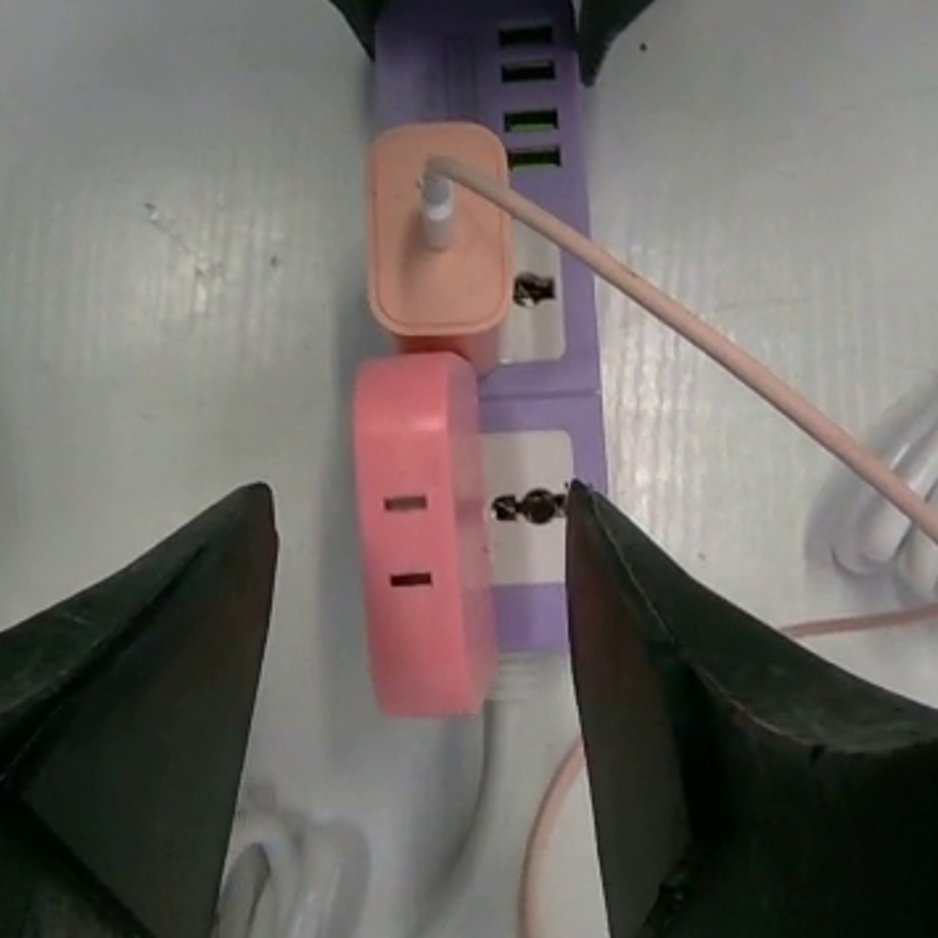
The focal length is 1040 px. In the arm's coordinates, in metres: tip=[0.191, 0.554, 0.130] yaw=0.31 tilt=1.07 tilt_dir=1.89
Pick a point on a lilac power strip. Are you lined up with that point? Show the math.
Lilac power strip: pixel (487, 56)
Going straight down, the gripper lands at: (423, 524)
Gap right in the image ≈ 0.013 m
Gap up in the image ≈ 0.115 m
Image right, in the arm's axes = (cos(yaw), sin(yaw)) = (cos(0.31), sin(0.31)) = (0.952, 0.305)
Image up, in the arm's axes = (-sin(yaw), cos(yaw)) = (-0.305, 0.952)
Move = gap right · image right + gap up · image up = 0.013 · (0.952, 0.305) + 0.115 · (-0.305, 0.952) = (-0.023, 0.113) m
New position = tip + move = (0.191, 0.554) + (-0.023, 0.113) = (0.168, 0.667) m
Length of the move = √((-0.023)² + 0.113²) = 0.115 m
Lined up (within 0.02 m)? 0.115 ≥ 0.02, so no
